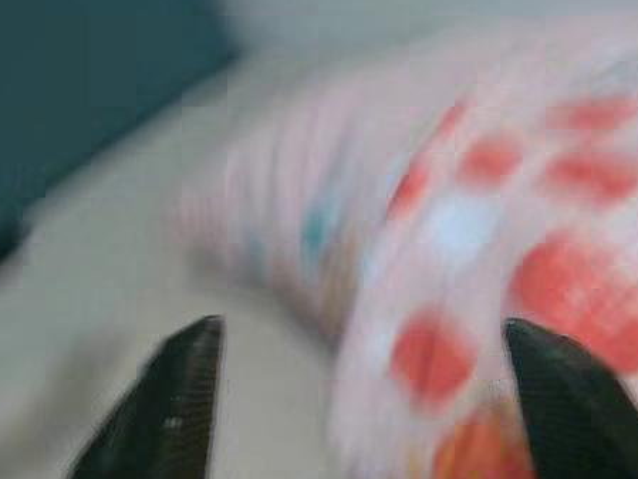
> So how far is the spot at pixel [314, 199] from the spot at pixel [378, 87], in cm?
My estimate is 9.8 cm.
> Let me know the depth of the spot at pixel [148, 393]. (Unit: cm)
8.4 cm or so.
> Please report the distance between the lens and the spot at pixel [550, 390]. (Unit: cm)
Roughly 9.2 cm from the viewpoint.
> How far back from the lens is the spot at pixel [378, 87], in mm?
Close to 362 mm.
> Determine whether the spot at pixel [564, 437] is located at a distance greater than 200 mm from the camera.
No
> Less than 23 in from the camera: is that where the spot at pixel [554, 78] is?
Yes
